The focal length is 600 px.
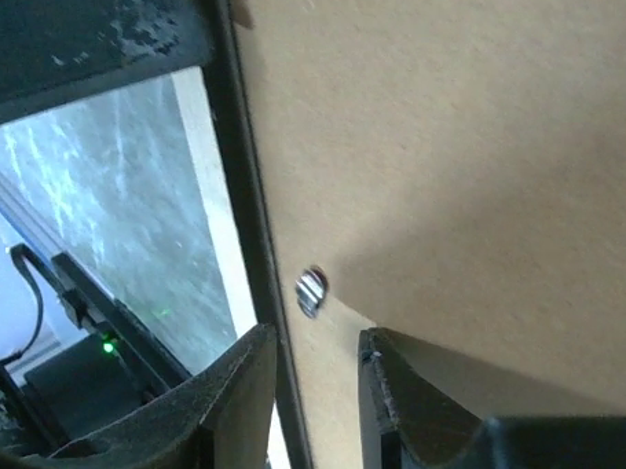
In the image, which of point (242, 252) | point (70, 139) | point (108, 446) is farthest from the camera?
point (70, 139)

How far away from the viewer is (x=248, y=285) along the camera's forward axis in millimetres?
173

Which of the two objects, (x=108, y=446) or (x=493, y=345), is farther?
(x=493, y=345)

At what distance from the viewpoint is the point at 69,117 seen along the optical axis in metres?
0.29

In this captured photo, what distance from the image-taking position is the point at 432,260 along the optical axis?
0.12m

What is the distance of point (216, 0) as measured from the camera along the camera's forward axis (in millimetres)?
131

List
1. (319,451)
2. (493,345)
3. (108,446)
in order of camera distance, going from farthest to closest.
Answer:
(319,451)
(493,345)
(108,446)

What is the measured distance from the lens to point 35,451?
1.090 ft

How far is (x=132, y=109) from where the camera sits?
0.23 m

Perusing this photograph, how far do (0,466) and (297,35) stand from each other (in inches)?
3.91

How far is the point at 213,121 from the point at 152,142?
0.303 ft

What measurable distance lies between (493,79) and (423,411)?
0.167 ft

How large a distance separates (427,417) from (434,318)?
47 millimetres

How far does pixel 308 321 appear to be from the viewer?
175 mm

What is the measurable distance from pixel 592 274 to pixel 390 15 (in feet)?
0.17

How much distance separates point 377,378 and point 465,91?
0.164 ft

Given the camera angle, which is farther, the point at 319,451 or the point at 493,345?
the point at 319,451

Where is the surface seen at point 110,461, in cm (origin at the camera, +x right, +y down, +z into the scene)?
(-2.2, 2.5, 6.5)

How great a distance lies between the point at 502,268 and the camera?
107 mm

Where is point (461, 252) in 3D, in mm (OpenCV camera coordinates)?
(29, 3, 113)

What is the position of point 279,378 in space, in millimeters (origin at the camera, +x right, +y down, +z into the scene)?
(-11, 49, 199)

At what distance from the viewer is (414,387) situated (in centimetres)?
9.7

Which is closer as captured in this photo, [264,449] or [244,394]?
[244,394]
